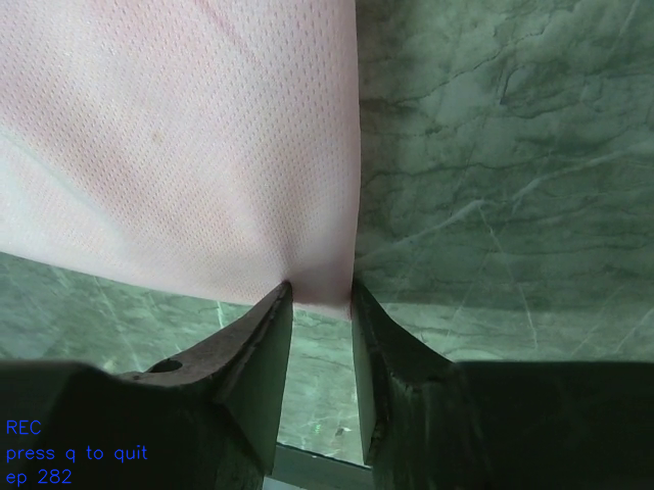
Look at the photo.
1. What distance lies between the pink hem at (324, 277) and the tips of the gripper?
11 millimetres
